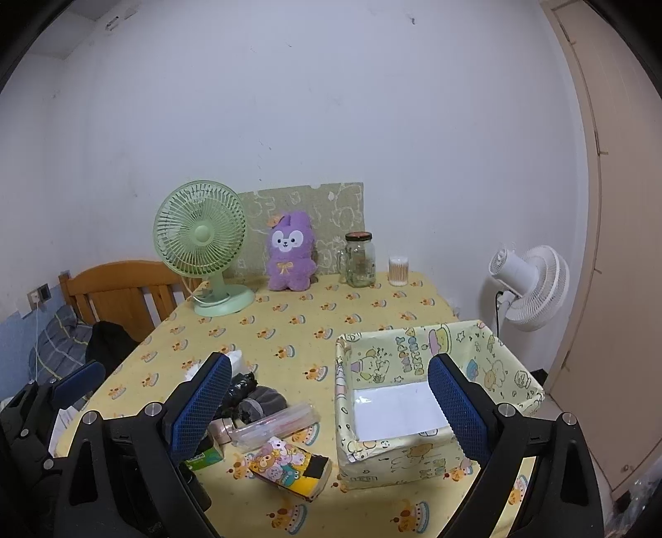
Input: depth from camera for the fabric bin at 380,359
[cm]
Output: 30 cm.
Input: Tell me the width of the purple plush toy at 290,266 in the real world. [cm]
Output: 12 cm.
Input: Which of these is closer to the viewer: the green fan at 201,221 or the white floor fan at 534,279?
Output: The green fan.
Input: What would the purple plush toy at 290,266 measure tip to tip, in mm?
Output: 219 mm.
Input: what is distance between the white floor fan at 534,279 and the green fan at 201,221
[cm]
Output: 90 cm.
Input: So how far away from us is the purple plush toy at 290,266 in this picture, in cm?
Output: 67 cm.
